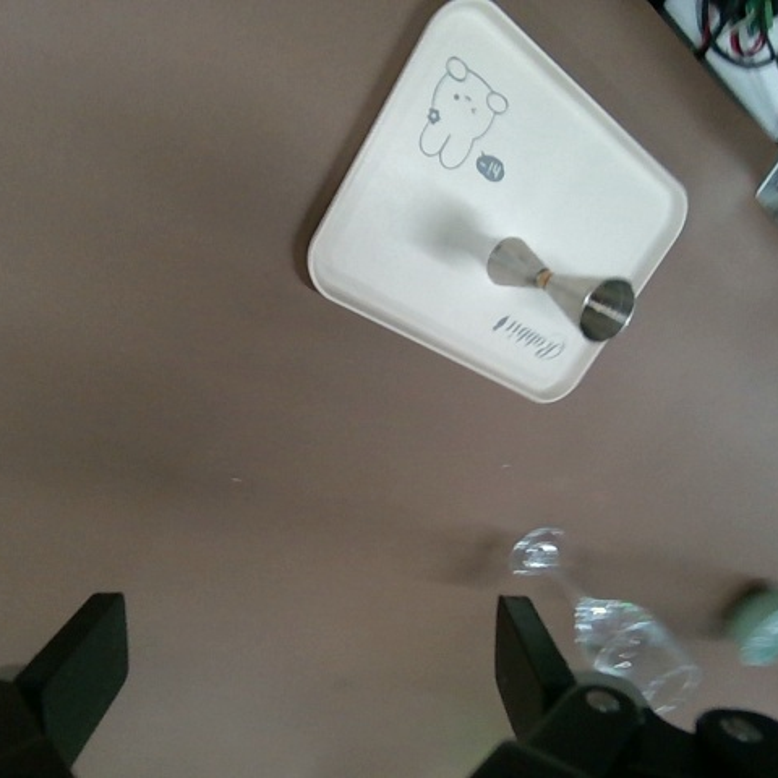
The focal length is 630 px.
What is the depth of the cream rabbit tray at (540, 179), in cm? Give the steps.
True size ≈ 22.2 cm
Edge pixels: (432, 349), (577, 85)
Size in pixels = √((577 − 432)² + (349 − 85)²) = 301 px
Distance = focal length × true size ÷ size in pixels = 630 × 22.2 ÷ 301 = 46.5 cm
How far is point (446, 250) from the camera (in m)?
0.488
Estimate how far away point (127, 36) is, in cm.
34.9
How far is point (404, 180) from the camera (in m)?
0.448
